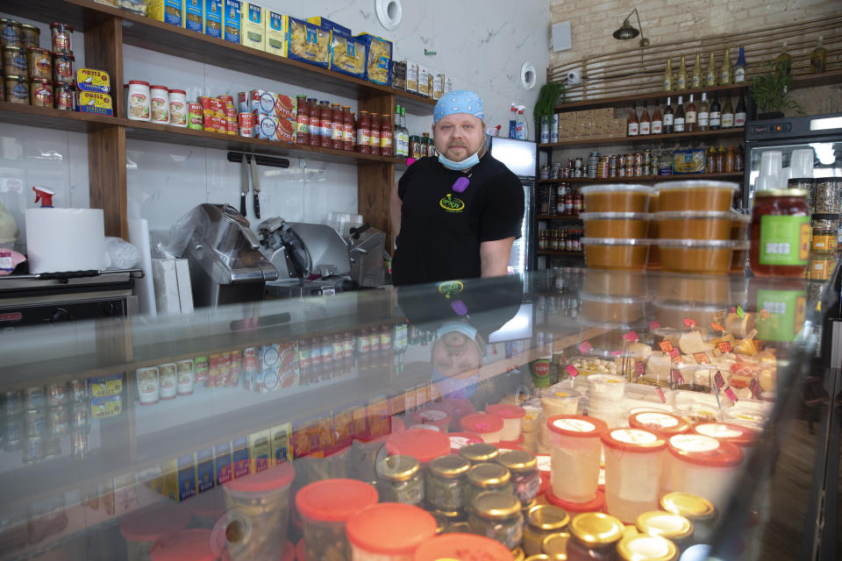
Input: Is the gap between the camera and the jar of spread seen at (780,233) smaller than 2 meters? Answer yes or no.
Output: yes
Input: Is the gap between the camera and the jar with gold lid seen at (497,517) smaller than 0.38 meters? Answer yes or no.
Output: no
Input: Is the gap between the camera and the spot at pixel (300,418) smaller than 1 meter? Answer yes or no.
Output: yes
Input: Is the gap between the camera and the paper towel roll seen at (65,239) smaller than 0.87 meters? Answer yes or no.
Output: no
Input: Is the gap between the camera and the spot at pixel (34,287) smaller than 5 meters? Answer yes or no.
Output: yes
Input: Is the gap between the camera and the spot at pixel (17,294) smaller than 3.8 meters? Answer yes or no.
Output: yes
